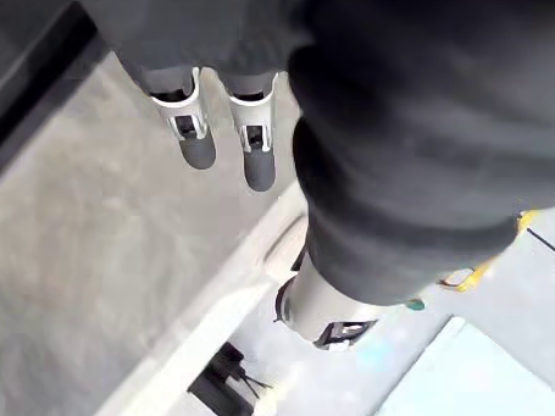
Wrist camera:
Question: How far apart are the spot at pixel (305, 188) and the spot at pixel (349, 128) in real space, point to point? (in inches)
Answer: 1.1 in

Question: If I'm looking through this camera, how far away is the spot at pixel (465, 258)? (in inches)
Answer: 3.4 in

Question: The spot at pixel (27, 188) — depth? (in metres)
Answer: 0.232 m

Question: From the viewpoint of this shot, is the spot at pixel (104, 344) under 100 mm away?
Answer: No

